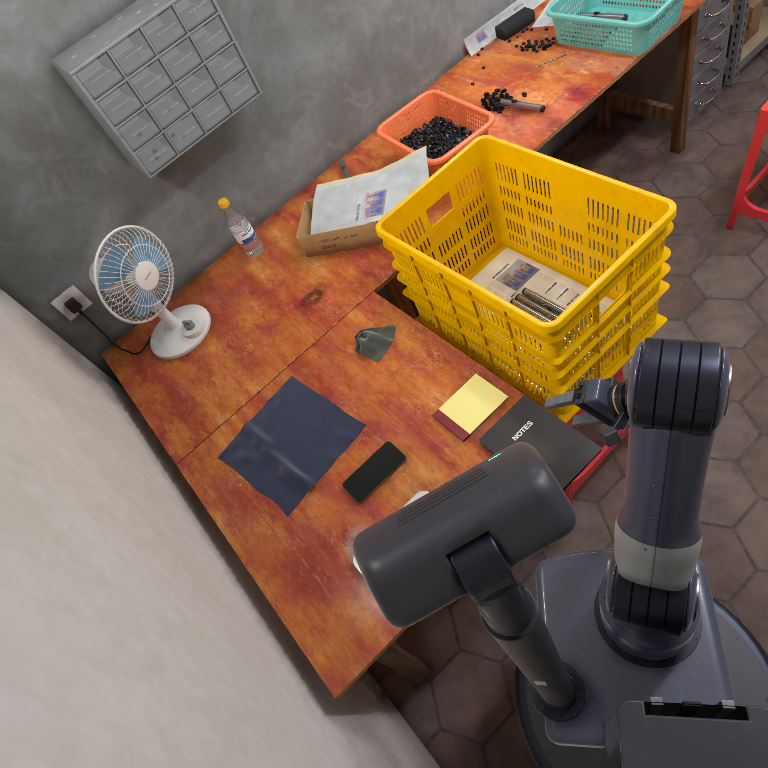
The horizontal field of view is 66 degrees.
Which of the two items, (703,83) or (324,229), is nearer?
(324,229)

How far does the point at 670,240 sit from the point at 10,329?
2286mm

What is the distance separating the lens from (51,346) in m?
1.612

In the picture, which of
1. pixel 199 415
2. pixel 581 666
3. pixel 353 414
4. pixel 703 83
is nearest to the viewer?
pixel 581 666

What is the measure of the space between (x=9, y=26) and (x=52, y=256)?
0.569 meters

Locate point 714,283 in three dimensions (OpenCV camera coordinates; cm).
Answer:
(122.4, -37.2, 217.5)

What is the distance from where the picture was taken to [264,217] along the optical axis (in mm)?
2045

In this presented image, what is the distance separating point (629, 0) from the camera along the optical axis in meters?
2.022

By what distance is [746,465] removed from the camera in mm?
1791

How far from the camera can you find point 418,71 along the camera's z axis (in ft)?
6.985

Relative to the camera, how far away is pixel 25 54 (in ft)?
4.626

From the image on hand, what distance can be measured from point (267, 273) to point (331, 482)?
81.3cm

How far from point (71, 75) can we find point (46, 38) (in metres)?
0.167

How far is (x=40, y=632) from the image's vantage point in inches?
23.09

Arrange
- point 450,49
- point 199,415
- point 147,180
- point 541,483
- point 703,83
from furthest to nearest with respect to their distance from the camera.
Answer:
point 703,83 → point 450,49 → point 147,180 → point 199,415 → point 541,483

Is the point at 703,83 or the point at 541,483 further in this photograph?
the point at 703,83

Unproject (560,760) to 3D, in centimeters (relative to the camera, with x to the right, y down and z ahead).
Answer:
(40.0, 85.2, 133.0)

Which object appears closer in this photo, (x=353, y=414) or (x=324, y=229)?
(x=353, y=414)

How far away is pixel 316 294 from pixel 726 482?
53.72 inches

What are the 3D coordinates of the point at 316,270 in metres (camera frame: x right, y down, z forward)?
(-0.208, -0.350, 1.813)

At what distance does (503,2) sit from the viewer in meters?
2.206

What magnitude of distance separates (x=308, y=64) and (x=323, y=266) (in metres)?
0.653

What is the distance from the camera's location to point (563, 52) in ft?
6.673
